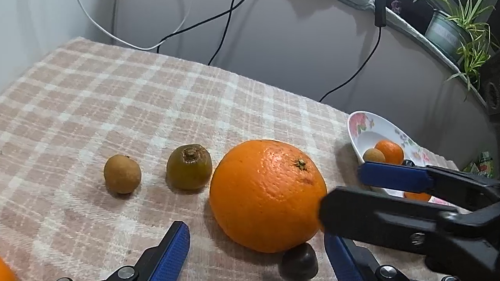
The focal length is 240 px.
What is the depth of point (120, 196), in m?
0.139
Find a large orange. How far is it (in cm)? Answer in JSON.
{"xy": [267, 189], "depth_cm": 12.0}
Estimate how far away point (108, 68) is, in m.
0.221
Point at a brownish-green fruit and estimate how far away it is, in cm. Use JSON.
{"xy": [189, 162], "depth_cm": 15.0}
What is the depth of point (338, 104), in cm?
52.5
